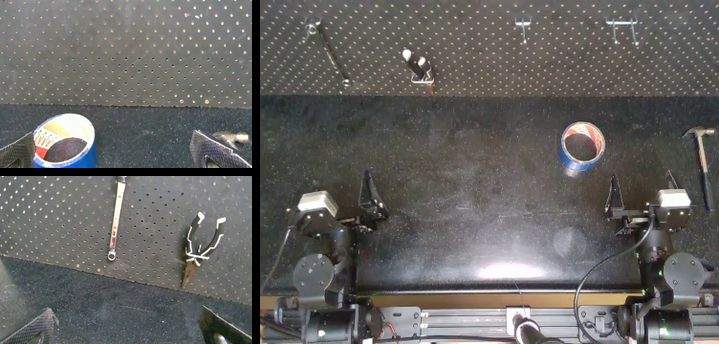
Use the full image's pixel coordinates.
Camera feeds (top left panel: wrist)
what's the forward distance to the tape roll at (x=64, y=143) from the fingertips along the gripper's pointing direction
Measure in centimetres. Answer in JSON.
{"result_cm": 12.6}
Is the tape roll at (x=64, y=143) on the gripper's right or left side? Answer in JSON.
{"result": "left"}
